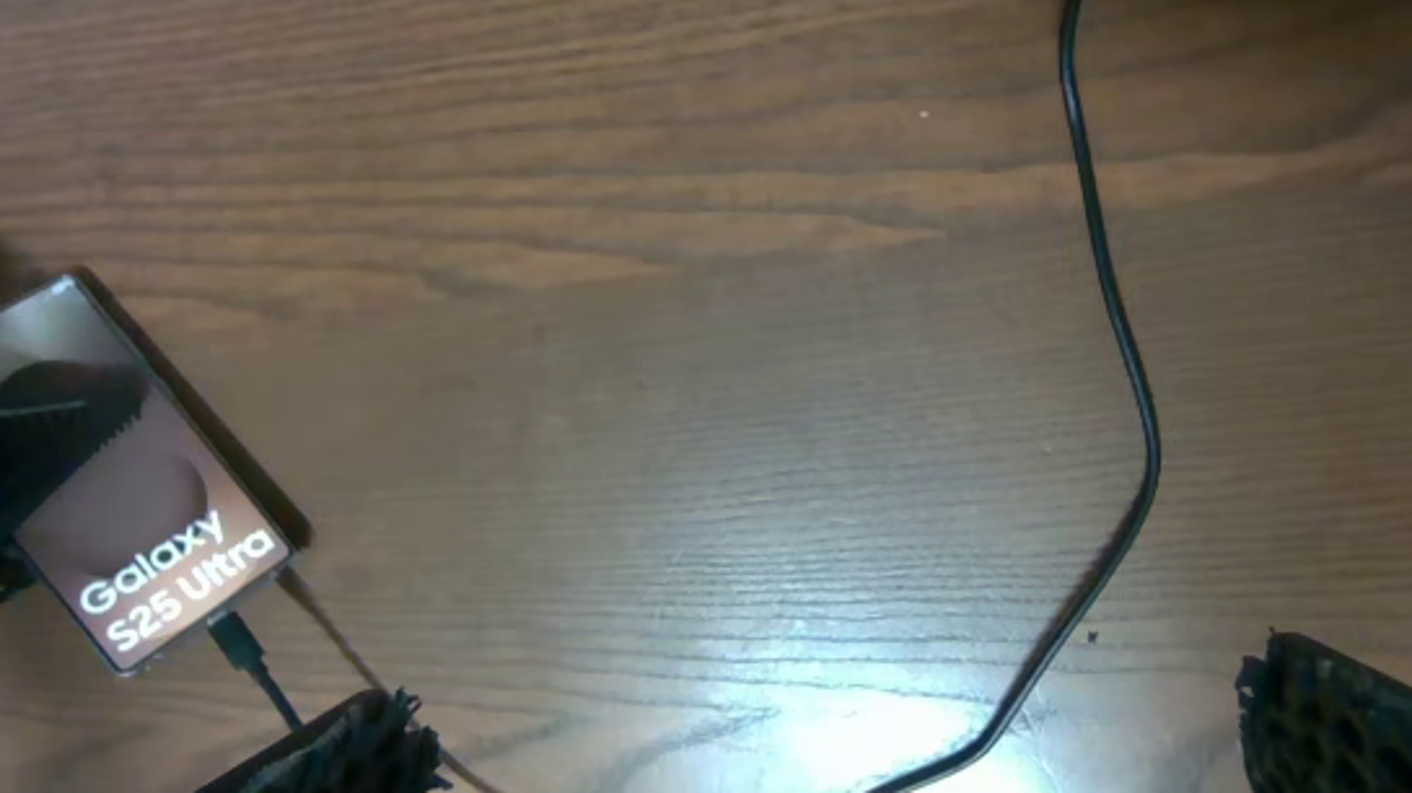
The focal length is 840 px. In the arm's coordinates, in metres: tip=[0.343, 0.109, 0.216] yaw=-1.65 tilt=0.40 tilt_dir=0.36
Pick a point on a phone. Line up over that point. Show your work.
Phone: pixel (148, 540)
Going straight down, the gripper lands at: (908, 482)
Gap right in the picture ≈ -0.320 m
Gap up in the picture ≈ -0.033 m
Picture right, in the arm's axes = (cos(yaw), sin(yaw)) = (cos(-1.65), sin(-1.65)) = (-0.079, -0.997)
Picture up, in the arm's axes = (-sin(yaw), cos(yaw)) = (0.997, -0.079)
Move = gap right · picture right + gap up · picture up = -0.320 · (-0.079, -0.997) + (-0.033) · (0.997, -0.079) = (-0.008, 0.322) m
Goal = tip + move = (0.343, 0.109) + (-0.008, 0.322) = (0.335, 0.431) m
Length of the move = √((-0.008)² + 0.322²) = 0.322 m
Lined up before the move (within 0.02 m)? 0.322 ≥ 0.02, so no
